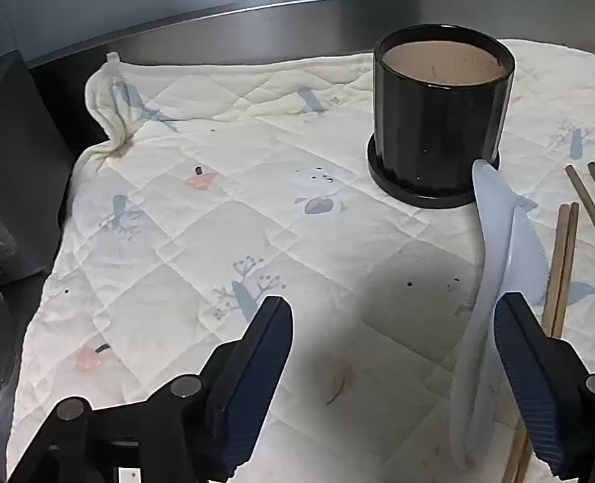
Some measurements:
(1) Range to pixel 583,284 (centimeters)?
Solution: around 25 centimeters
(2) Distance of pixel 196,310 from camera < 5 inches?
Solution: no
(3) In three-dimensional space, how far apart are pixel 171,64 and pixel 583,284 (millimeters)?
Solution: around 419 millimeters
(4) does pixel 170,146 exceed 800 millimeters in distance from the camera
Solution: no
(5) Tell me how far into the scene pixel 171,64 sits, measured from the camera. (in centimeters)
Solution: around 39 centimeters
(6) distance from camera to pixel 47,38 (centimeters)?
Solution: around 38 centimeters
